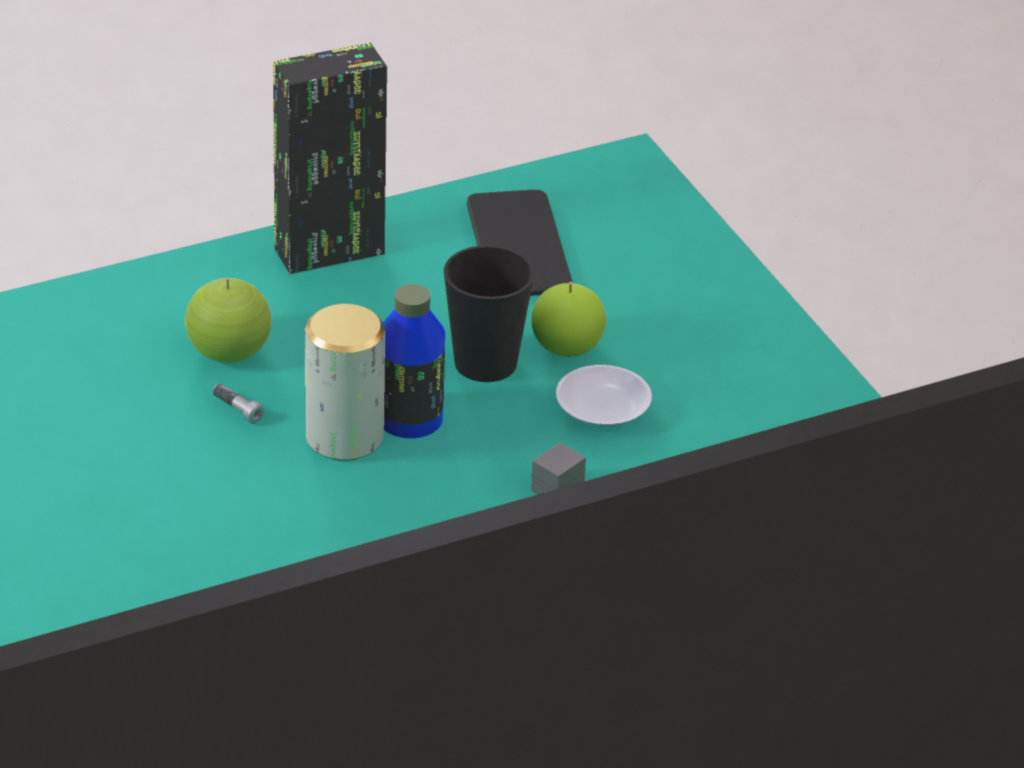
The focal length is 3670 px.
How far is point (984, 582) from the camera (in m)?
2.428
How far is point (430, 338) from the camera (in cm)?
308.1
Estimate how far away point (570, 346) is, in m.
3.200
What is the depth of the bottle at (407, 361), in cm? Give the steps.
True span ≈ 5.0 cm
Opposite edges: (385, 361), (444, 361)
Apparent span = 444 - 385 = 59 px
Distance = focal length × true span / apparent span = 3670 × 5.0 / 59 = 311.0 cm
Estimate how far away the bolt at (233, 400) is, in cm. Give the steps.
True span ≈ 4.9 cm
Opposite edges: (214, 389), (261, 417)
Apparent span = √((261 - 214)² + (417 - 389)²) = 55 px
Distance = focal length × true span / apparent span = 3670 × 4.9 / 55 = 327.0 cm
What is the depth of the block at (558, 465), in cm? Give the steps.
True span ≈ 4.6 cm
Opposite edges: (532, 473), (585, 458)
Apparent span = √((585 - 532)² + (473 - 458)²) = 55 px
Distance = focal length × true span / apparent span = 3670 × 4.6 / 55 = 306.9 cm
